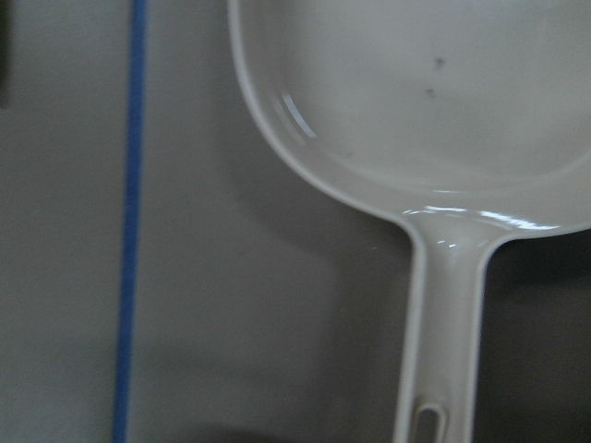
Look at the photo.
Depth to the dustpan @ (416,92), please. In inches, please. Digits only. 9.2
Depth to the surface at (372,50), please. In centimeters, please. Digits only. 23.1
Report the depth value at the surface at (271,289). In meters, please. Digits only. 0.252
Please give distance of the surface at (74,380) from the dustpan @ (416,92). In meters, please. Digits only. 0.267
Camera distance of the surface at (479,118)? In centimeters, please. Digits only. 23.3
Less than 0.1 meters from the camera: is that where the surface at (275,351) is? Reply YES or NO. NO.
